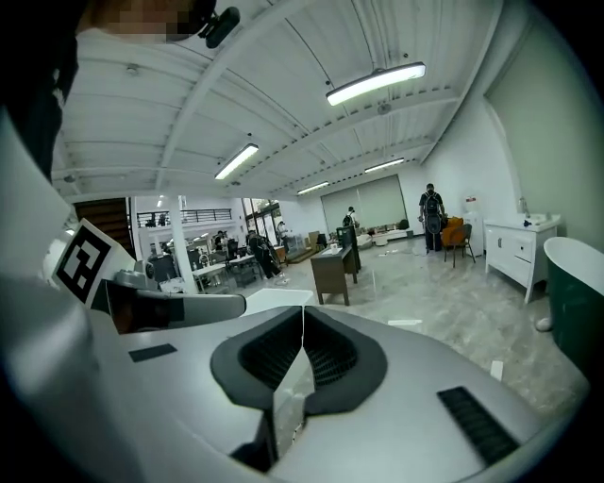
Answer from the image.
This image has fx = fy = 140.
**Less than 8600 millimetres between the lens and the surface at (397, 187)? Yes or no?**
yes

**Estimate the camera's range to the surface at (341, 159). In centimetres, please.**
382.4

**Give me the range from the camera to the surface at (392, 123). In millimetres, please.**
2216

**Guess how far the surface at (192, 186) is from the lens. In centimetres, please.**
316.1

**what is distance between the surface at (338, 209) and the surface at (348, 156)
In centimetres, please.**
242.8

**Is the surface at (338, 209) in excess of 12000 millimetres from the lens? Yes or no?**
no

